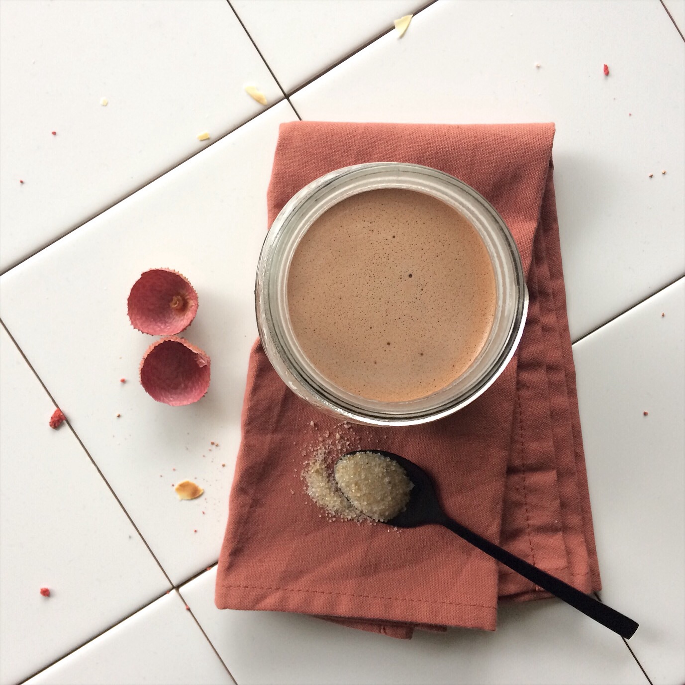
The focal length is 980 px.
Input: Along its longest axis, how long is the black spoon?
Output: Roughly 13.8 cm at its longest.
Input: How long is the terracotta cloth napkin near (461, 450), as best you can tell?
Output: It's about 21.7 cm long.
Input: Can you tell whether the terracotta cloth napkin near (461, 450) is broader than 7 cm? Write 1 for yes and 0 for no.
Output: 1
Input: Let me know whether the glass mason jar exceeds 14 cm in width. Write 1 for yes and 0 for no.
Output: 0
